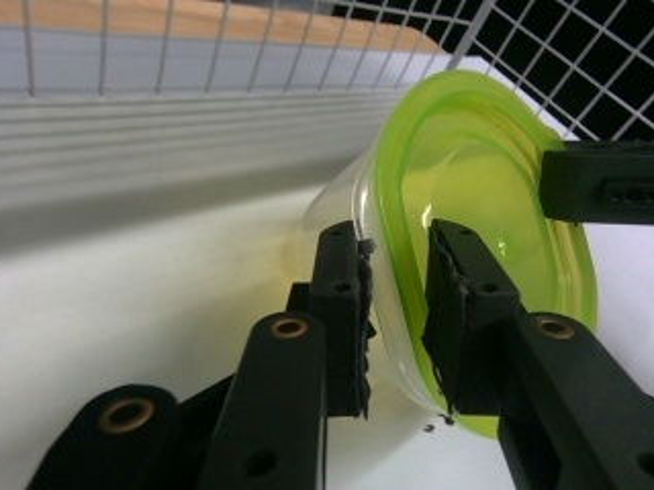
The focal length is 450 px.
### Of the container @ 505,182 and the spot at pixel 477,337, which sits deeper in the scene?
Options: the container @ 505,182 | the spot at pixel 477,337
the container @ 505,182

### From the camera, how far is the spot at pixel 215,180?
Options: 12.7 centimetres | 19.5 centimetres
19.5 centimetres

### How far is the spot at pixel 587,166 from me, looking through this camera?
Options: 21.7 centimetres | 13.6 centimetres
13.6 centimetres

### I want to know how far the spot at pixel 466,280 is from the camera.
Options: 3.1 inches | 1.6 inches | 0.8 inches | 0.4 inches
3.1 inches

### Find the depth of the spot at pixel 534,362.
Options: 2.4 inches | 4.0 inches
2.4 inches

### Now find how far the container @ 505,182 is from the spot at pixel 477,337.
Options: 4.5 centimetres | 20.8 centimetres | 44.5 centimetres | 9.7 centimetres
9.7 centimetres

